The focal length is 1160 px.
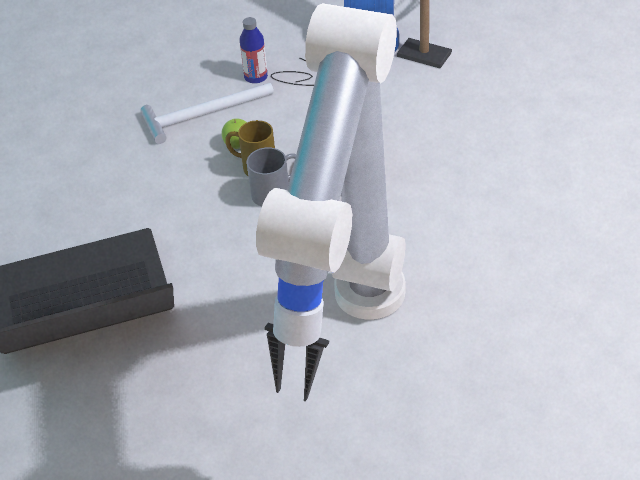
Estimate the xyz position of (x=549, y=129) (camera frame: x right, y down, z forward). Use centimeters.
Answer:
(49.1, -23.6, 247.9)

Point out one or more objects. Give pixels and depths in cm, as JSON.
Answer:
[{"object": "laptop", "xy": [79, 287], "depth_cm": 222.1}, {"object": "mug", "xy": [267, 172], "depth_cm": 239.5}]

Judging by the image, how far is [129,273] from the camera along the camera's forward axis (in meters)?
2.24

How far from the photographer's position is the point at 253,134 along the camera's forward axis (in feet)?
7.95

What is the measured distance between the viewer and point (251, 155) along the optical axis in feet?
7.67

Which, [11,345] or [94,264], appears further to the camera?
[94,264]

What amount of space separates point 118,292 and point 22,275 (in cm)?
20.2

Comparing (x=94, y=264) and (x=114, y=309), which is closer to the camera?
(x=114, y=309)

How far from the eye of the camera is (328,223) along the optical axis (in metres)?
1.59

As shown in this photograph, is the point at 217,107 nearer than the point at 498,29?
Yes

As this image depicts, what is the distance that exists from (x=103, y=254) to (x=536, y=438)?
909 mm

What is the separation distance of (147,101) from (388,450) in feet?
3.53

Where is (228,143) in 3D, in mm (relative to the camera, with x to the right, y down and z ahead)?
(-191, -202, 2422)

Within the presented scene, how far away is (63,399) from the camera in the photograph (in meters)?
2.05

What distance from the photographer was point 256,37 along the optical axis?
2.57 meters

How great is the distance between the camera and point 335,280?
7.115 ft

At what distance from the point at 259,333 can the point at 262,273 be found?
0.15 metres

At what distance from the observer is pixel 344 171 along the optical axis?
5.446ft
